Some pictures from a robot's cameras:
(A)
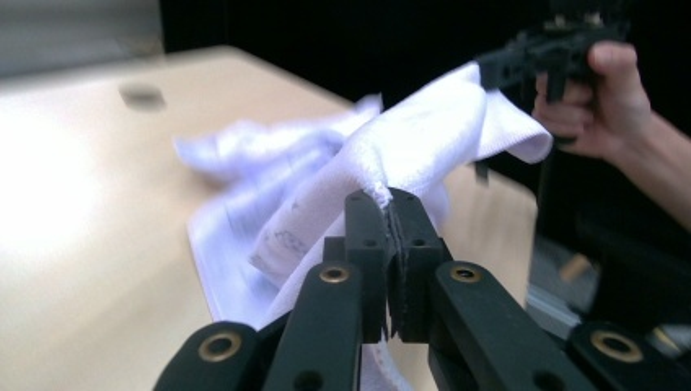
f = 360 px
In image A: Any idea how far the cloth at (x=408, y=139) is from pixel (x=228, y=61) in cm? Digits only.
57.1
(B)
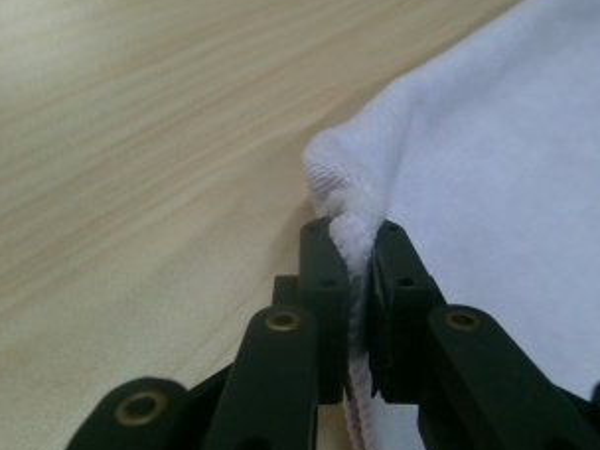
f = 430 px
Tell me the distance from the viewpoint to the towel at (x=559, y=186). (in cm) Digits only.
17.3
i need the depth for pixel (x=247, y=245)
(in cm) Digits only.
13.5
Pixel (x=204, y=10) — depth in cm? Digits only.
18.2
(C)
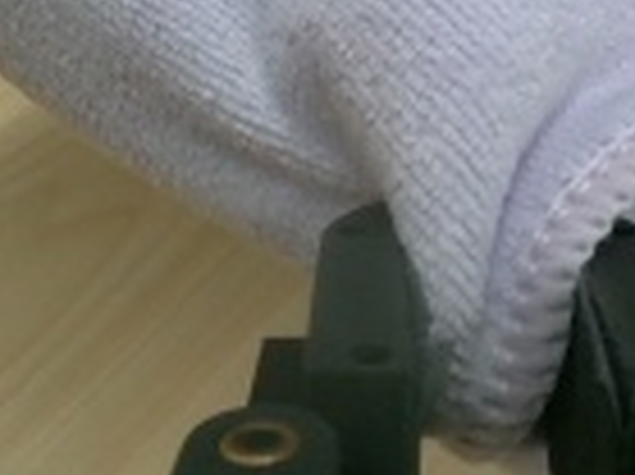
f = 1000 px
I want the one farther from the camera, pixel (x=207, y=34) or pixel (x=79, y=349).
pixel (x=79, y=349)
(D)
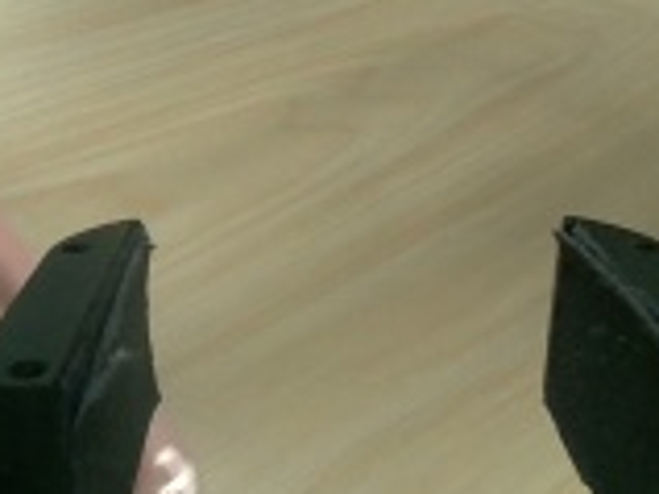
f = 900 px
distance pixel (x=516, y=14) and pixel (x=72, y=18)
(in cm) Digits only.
19.2
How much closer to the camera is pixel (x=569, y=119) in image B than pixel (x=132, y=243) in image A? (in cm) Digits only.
9.4
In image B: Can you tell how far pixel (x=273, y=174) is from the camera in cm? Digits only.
15.0
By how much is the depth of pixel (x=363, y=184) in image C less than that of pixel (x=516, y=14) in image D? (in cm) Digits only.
28.9
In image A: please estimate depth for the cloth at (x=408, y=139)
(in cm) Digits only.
16.7
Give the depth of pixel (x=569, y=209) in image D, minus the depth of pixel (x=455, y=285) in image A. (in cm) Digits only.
25.9
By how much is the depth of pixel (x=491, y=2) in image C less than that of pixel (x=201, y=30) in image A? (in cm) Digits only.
119.1
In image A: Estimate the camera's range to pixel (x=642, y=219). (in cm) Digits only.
41.9
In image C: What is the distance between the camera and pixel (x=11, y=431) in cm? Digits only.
24.0
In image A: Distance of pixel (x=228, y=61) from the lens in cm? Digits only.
63.7
